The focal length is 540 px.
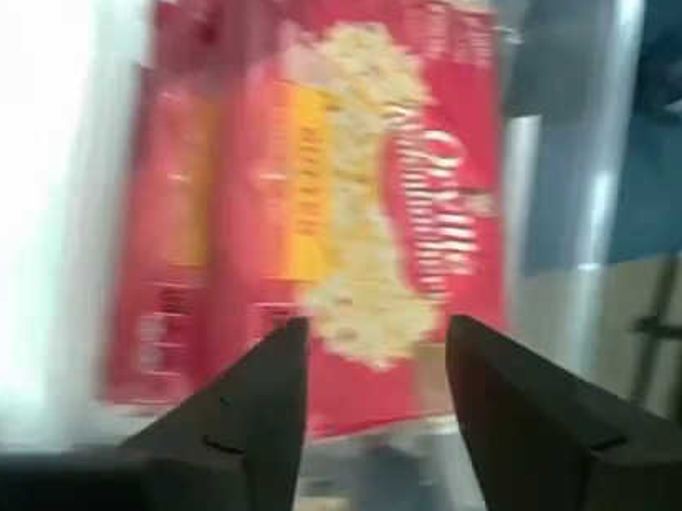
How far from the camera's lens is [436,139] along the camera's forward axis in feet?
0.664

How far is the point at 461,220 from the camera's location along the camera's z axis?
0.670 ft

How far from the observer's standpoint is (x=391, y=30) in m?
0.198

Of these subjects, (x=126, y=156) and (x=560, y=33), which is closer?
(x=560, y=33)

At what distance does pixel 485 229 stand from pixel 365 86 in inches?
2.82

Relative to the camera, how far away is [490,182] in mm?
213

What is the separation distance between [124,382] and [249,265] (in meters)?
0.067

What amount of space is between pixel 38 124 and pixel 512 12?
0.707 ft

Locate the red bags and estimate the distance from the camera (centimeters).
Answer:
[343, 194], 18.4 centimeters

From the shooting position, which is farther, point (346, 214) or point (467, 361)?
point (346, 214)

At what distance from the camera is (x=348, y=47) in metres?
0.189

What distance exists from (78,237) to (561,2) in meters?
0.236

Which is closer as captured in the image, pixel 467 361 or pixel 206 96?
pixel 467 361

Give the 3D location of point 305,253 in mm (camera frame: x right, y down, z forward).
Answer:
(-12, -1, 176)

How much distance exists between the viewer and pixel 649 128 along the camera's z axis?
0.605 metres

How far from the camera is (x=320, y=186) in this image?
0.180 m

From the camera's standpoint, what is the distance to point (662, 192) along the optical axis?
1.957 feet

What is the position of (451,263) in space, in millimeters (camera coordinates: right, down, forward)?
(41, 3, 201)
